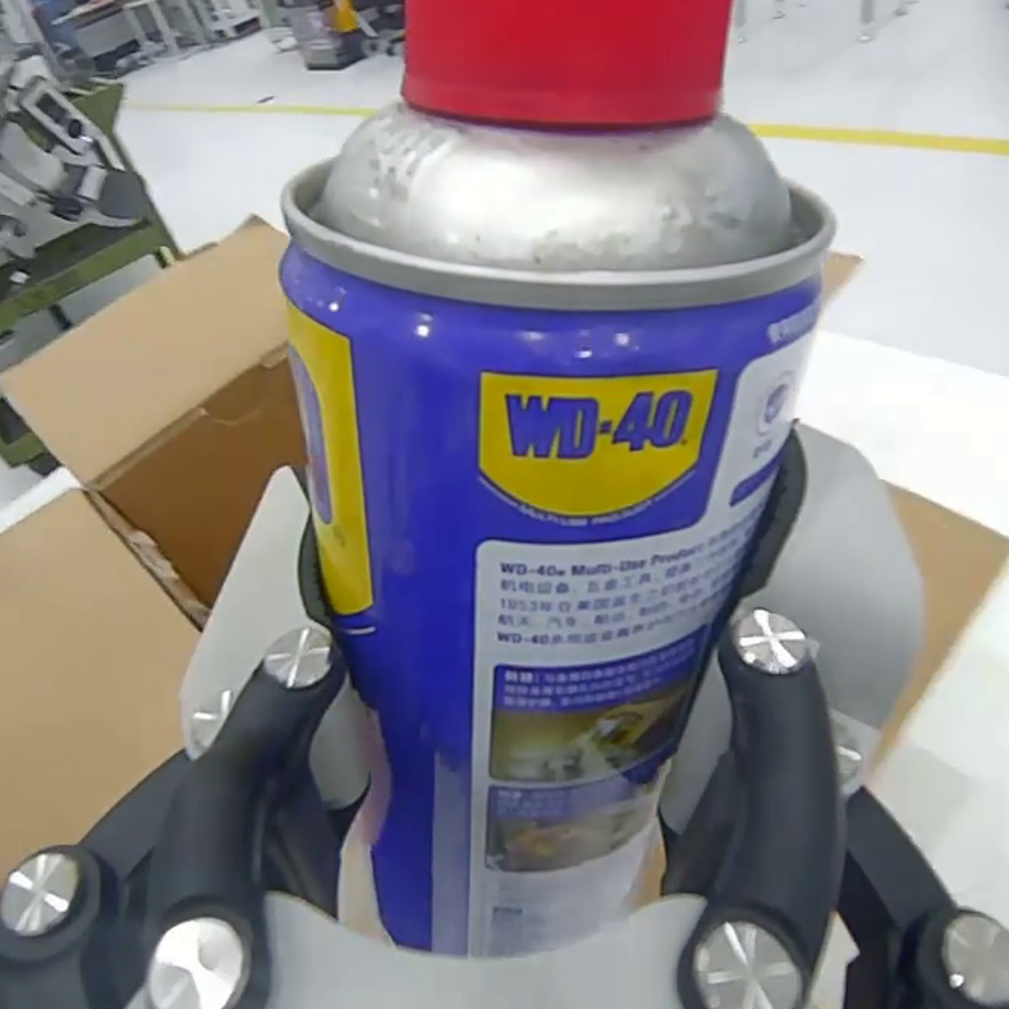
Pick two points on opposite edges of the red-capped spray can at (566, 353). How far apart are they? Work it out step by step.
True size ≈ 5.5 cm
Endpoints: (291, 353), (808, 353)
Apparent size = 808 - 291 = 517 px
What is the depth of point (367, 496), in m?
0.081
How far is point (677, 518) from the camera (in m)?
0.078
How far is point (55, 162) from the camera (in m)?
0.578
